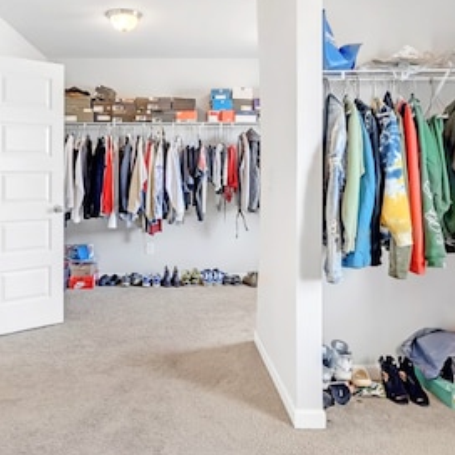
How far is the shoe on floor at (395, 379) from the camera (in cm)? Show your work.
Edges: (385, 355), (399, 404)
Physical size ≈ 27.4 cm
Size in the image = sqrt((399 - 385)^2 + (404 - 355)^2) = 51 px
Focal length ≈ 490 px
Depth = focal length * physical size / size in the image = 490 * 27.4 / 51 = 263.3 cm
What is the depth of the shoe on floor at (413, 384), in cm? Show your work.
Edges: (399, 357), (423, 406)
Physical size ≈ 29.5 cm
Size in the image = sqrt((423 - 399)^2 + (406 - 357)^2) = 55 px
Depth = focal length * physical size / size in the image = 490 * 29.5 / 55 = 262.8 cm
